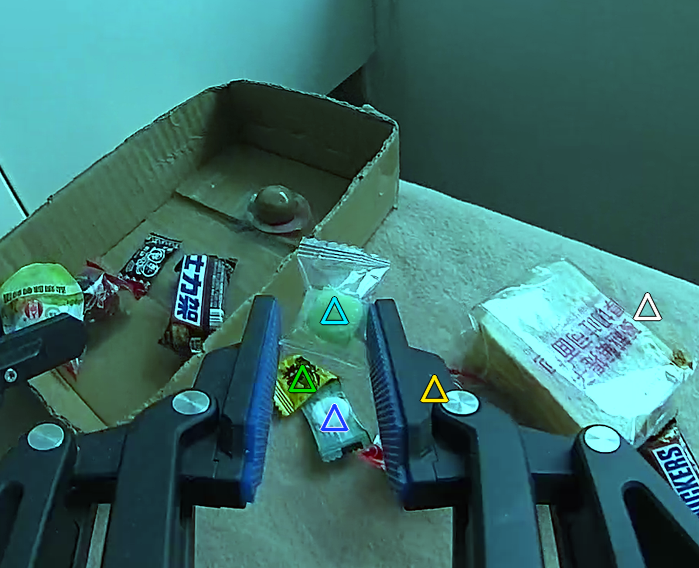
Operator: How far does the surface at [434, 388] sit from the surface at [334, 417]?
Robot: roughly 16 cm
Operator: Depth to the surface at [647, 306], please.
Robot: 27 cm, roughly.
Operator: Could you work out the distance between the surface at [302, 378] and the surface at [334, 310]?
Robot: About 14 cm apart.
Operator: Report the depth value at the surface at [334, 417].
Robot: Close to 24 cm.
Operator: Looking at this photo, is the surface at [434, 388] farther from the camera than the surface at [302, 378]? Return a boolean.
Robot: false
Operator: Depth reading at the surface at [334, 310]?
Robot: 13 cm, roughly.
